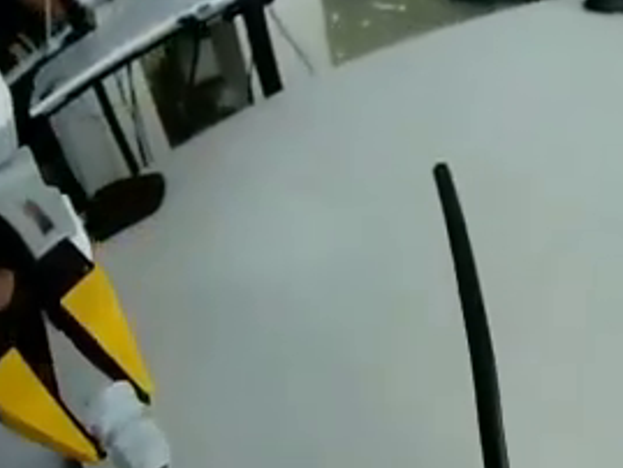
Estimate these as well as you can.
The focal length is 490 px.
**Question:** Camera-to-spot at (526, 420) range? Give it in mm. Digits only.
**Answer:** 220

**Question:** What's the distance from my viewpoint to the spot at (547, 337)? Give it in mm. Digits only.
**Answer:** 254

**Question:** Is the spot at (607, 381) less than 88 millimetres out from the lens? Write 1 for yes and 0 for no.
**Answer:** 0

